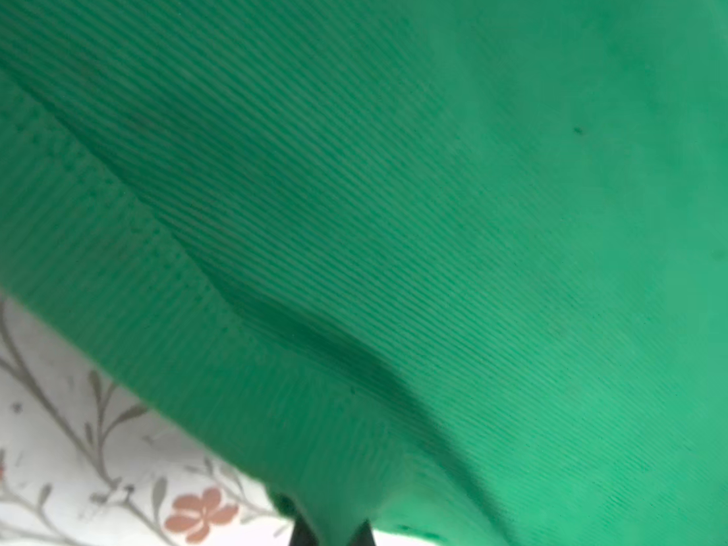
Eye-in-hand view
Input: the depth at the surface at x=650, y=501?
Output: 171 mm
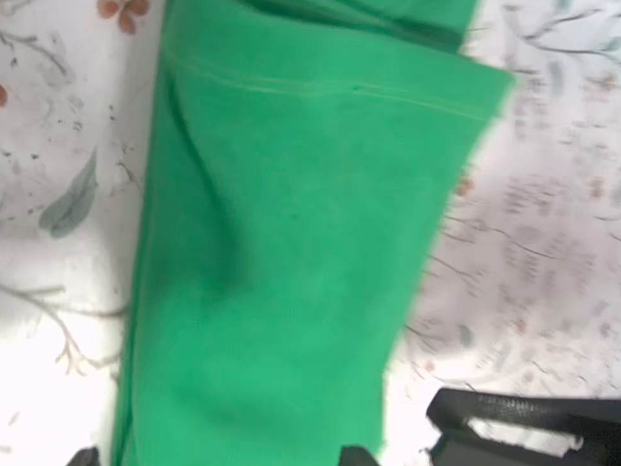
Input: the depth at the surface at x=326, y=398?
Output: 161 mm
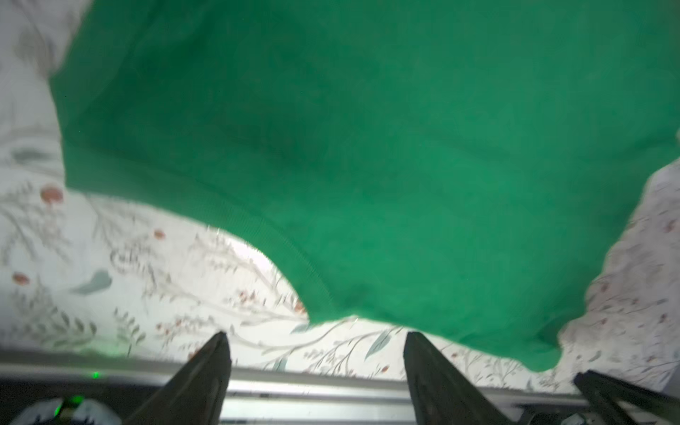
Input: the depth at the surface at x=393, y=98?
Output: 172 mm
